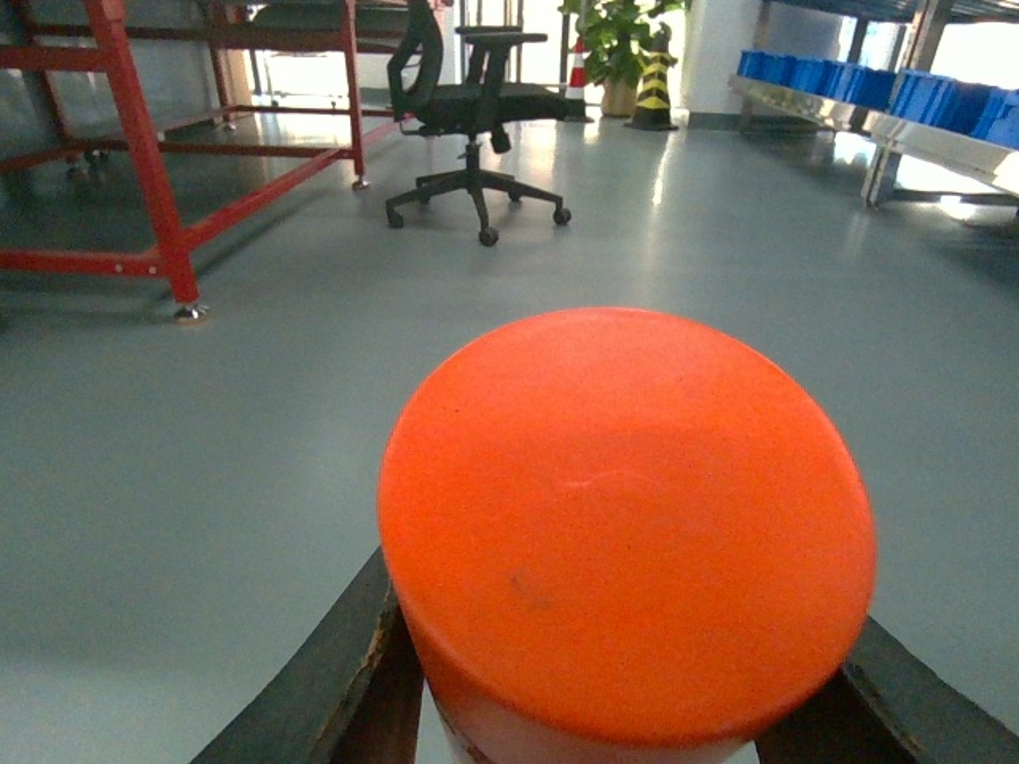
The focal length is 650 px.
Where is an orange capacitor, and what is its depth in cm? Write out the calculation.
Location: (628, 526)
Endpoints: (381, 535), (873, 535)
Apparent size = 873 − 381 = 492 px
Real size ≈ 4.8 cm
Depth = focal length × real size ÷ apparent size = 650 × 4.8 ÷ 492 = 6.3 cm
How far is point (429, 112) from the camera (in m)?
1.981
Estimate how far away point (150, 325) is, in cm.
150.7
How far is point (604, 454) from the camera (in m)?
0.064
